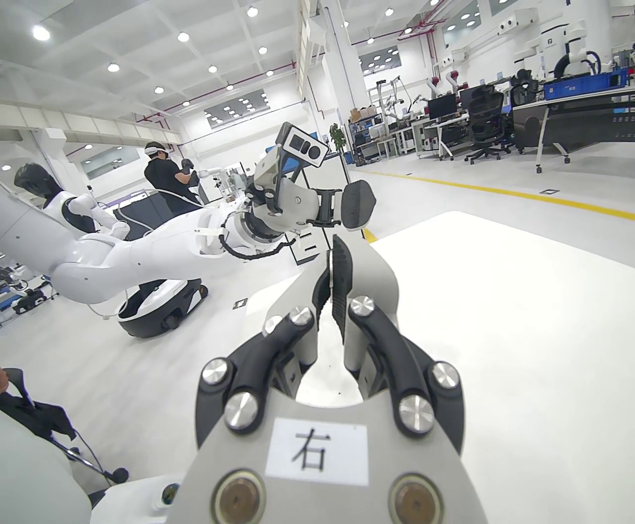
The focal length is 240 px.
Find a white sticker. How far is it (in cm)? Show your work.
Location: (305, 450)
Edges: (269, 447), (367, 456)
Apparent size = √((367 − 269)² + (456 − 447)²) = 98 px
True size ≈ 2.2 cm
Distance = focal length × true size ÷ apparent size = 240 × 2.2 ÷ 98 = 5.4 cm
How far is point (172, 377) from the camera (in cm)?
157.2
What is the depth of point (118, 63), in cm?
343.9
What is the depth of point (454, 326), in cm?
31.0
